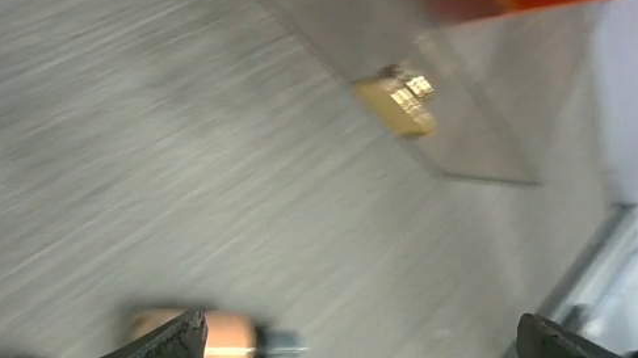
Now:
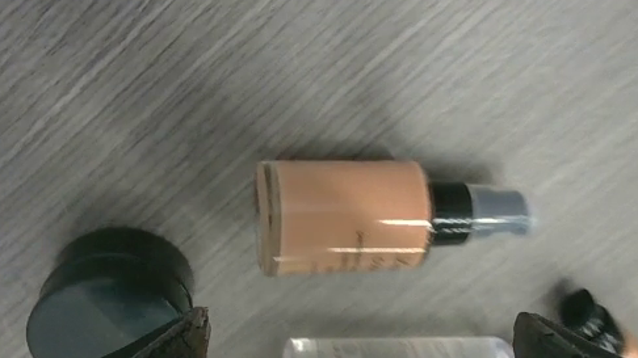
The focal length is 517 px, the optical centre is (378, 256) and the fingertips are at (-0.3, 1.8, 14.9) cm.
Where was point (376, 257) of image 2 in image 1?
out of view
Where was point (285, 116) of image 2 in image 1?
[157, 282]
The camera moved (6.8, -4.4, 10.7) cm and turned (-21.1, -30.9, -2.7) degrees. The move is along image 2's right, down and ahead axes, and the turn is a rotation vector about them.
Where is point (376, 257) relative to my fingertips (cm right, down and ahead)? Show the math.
Same point in image 1: out of view, so can't triangulate
Depth ≈ 16.1 cm
Right of the camera = (x − centre x) × depth ÷ focal length = (376 − 378) × 16.1 ÷ 517 = -0.1 cm
Down from the camera = (y − centre y) × depth ÷ focal length = (257 − 256) × 16.1 ÷ 517 = 0.0 cm
Offset = (right, down, depth) − fingertips = (-0.1, 0.0, 16.1) − (-0.3, 1.8, 14.9) = (0.2, -1.8, 1.2) cm
Between the fingers? no
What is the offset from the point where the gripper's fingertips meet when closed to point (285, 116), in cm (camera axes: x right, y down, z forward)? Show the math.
Same point in image 1: (157, 282)
Lens distortion: small
With the camera's turn undone = (157, 282) rotated by (21.1, 30.9, 2.7) degrees = (452, 83)
Parallax in x = 452 − 285 = 167 px
Pixels from centre = 452 − 378 = 74 px
Depth = (focal length × move right − pixels from centre × move ahead) ÷ parallax = (517 × 6.8 − 74 × 10.7) ÷ 167 = (3515.6 − 791.8) ÷ 167 = 2723.8 ÷ 167 = 16.3 cm
Right of the camera = (x − centre x) × depth ÷ focal length = (285 − 378) × 16.3 ÷ 517 = -2.9 cm
Down from the camera = (y − centre y) × depth ÷ focal length = (116 − 256) × 16.3 ÷ 517 = -4.4 cm
Offset = (right, down, depth) − fingertips = (-2.9, -4.4, 16.3) − (-0.3, 1.8, 14.9) = (-2.6, -6.2, 1.4) cm
Between the fingers? no
